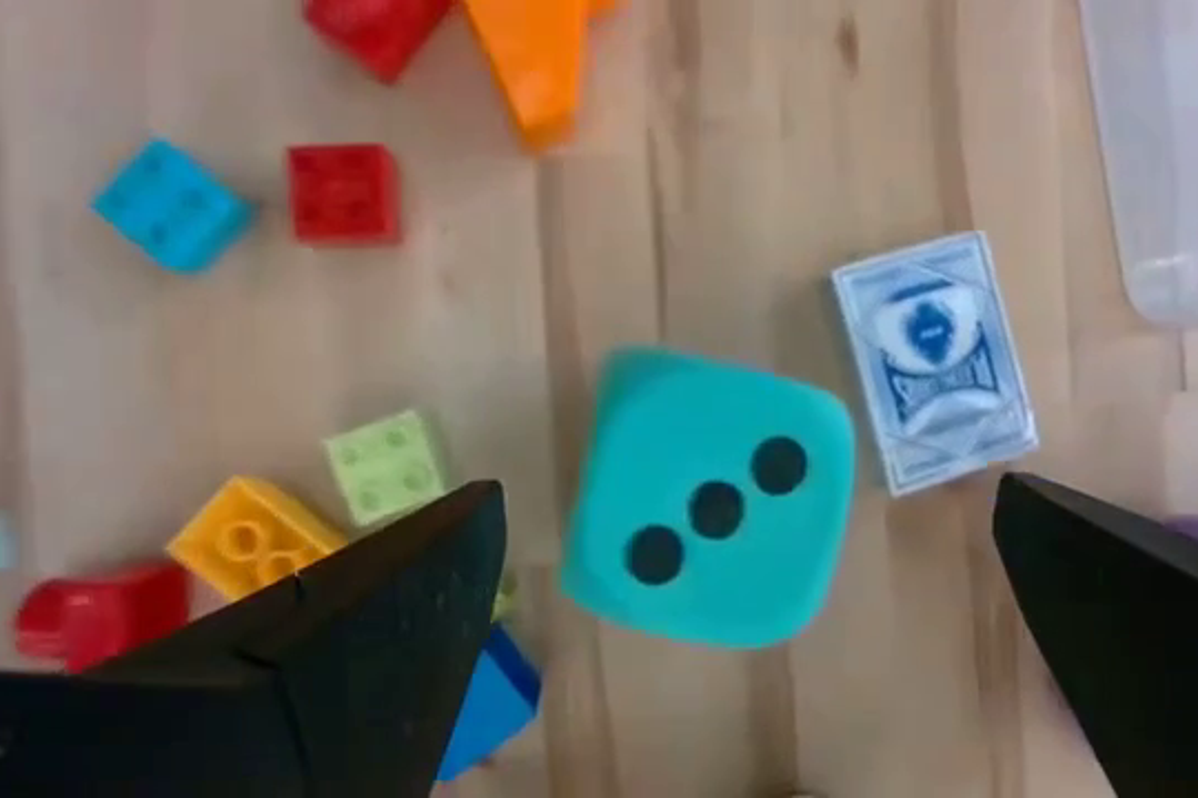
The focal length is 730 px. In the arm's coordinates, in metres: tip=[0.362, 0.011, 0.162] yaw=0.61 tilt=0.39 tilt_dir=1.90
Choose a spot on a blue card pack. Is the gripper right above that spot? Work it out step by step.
Blue card pack: pixel (937, 362)
Spot straight below the gripper: (697, 466)
Offset right in the image ≈ 0.102 m
Offset up in the image ≈ 0.035 m
Image right, in the arm's axes = (cos(yaw), sin(yaw)) = (cos(0.61), sin(0.61)) = (0.820, 0.573)
Image up, in the arm's axes = (-sin(yaw), cos(yaw)) = (-0.573, 0.820)
Move = offset right × image right + offset up × image up = 0.102 × (0.820, 0.573) + 0.035 × (-0.573, 0.820) = (0.064, 0.087) m
New position = tip + move = (0.362, 0.011) + (0.064, 0.087) = (0.426, 0.098) m
Length of the move = √(0.064² + 0.087²) = 0.108 m
Lined up (within 0.02 m)? 0.108 ≥ 0.02, so no
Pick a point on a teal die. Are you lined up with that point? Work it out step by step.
Teal die: pixel (708, 528)
Spot straight below the gripper: (697, 466)
Offset right in the image ≈ 0.003 m
Offset up in the image ≈ -0.018 m
Image right, in the arm's axes = (cos(yaw), sin(yaw)) = (cos(0.61), sin(0.61)) = (0.820, 0.573)
Image up, in the arm's axes = (-sin(yaw), cos(yaw)) = (-0.573, 0.820)
Move = offset right × image right + offset up × image up = 0.003 × (0.820, 0.573) + (-0.018) × (-0.573, 0.820) = (0.013, -0.013) m
New position = tip + move = (0.362, 0.011) + (0.013, -0.013) = (0.375, -0.002) m
Length of the move = √(0.013² + (-0.013)²) = 0.018 m
Lined up (within 0.02 m)? 0.018 < 0.02, so yes
